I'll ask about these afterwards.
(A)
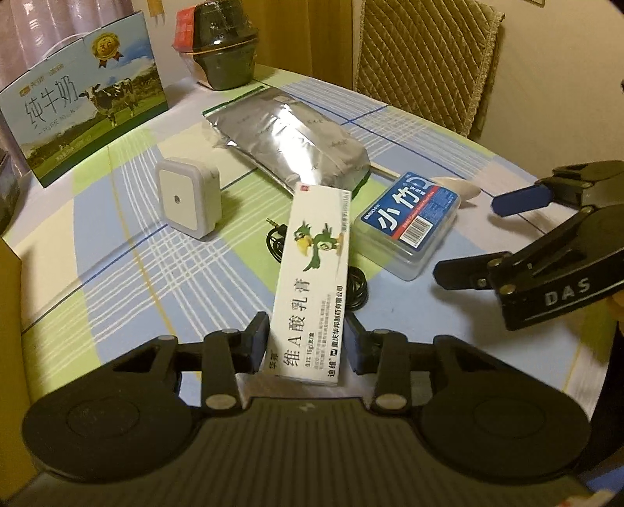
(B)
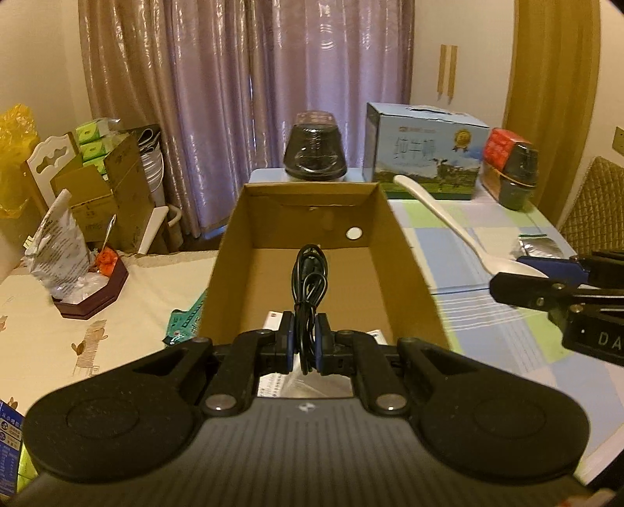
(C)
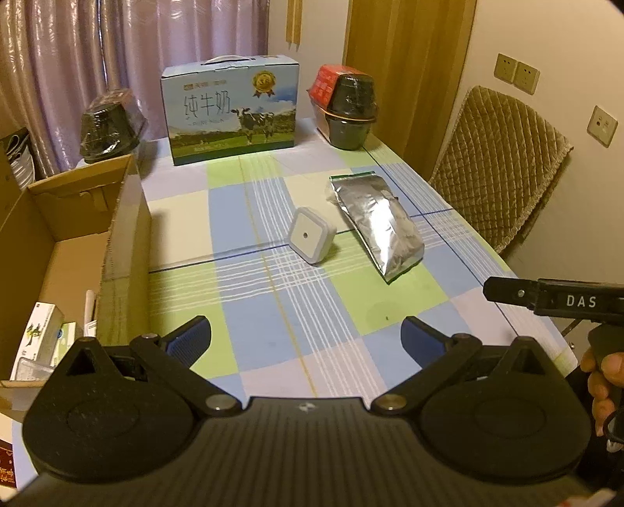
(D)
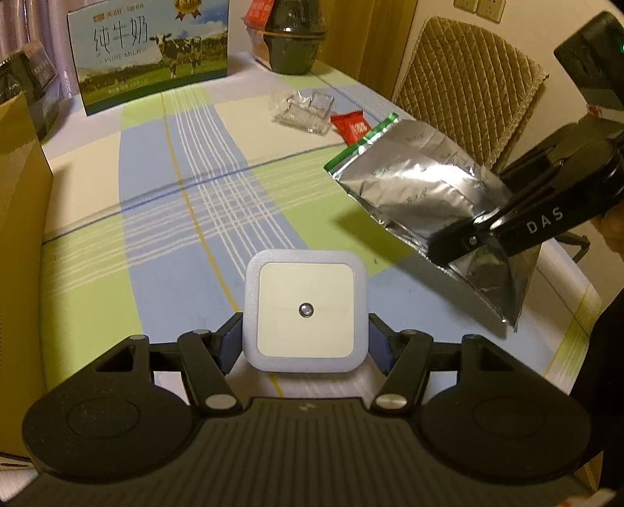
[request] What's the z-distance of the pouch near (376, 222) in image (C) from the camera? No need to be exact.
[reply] The camera is 16 inches from the pouch near (376, 222) in image (C).
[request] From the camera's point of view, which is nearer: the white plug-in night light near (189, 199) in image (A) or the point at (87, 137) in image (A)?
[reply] The white plug-in night light near (189, 199) in image (A) is the nearer one.
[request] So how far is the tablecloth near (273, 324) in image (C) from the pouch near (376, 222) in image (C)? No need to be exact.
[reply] Just about 8 inches.
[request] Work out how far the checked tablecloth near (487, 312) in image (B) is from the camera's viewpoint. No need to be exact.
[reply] It's about 15 inches away.
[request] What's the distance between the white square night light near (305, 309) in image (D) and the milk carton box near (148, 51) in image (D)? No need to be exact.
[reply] They're about 19 inches apart.
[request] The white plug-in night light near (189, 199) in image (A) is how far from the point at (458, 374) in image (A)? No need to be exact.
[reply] Somewhere around 9 inches.
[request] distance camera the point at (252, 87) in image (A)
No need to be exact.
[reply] 18 inches, roughly.
